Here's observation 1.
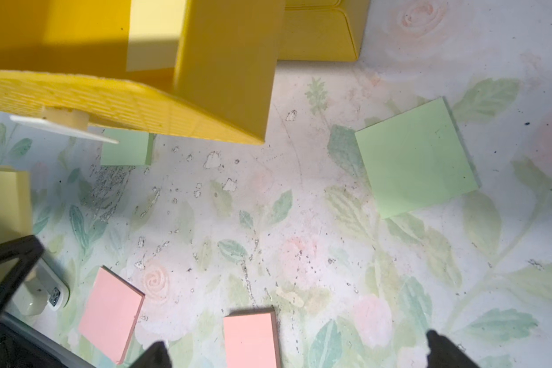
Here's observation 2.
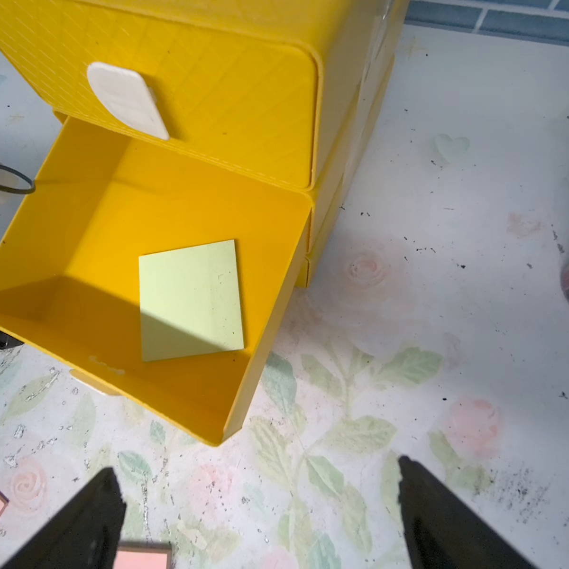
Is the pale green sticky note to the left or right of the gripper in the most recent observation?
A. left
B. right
A. left
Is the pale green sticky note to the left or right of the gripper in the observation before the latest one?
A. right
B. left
A. right
